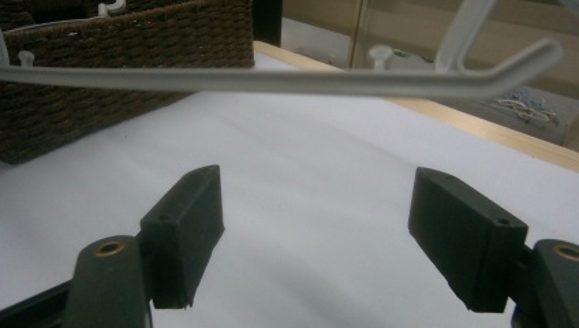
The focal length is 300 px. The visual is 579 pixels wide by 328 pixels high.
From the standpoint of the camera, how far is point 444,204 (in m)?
0.085

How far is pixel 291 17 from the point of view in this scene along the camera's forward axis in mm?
2002

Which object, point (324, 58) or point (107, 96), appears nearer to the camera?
point (107, 96)

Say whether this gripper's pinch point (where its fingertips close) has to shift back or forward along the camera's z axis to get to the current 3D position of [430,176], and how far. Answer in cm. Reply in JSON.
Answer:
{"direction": "back", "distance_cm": 1.8}

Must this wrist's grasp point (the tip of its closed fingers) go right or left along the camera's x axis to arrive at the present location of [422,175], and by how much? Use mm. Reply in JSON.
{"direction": "right", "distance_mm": 35}

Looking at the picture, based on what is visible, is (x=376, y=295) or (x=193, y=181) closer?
(x=193, y=181)

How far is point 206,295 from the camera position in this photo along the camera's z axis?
213 millimetres

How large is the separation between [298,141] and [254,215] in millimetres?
124

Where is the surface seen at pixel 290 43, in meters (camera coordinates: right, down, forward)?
(0.017, -1.098, 2.663)

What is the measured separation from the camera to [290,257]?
0.782 ft

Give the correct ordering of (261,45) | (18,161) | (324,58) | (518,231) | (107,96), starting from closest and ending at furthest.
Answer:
(518,231) < (18,161) < (107,96) < (261,45) < (324,58)

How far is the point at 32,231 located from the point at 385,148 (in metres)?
0.360

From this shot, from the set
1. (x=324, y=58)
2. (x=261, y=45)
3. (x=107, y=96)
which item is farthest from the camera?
(x=324, y=58)

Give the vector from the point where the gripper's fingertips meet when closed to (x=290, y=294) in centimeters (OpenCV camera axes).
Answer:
(-0.8, 8.6, 10.3)

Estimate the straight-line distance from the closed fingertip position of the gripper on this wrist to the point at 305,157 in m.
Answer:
0.224

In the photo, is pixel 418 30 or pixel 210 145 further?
pixel 418 30

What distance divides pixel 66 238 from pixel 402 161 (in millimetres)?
335

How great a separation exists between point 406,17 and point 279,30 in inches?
26.17

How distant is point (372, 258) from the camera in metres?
0.240

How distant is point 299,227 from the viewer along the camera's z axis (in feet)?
0.858

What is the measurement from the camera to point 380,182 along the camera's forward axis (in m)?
0.309

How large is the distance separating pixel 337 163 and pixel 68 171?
0.941ft

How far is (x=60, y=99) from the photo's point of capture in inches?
12.78

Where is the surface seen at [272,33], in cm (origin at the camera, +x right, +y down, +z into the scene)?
(-8.1, -66.7, 149.9)

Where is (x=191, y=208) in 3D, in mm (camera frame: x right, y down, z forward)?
(-25, 11, 76)

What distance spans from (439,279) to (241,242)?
159 millimetres

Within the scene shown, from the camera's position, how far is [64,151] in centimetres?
33.6
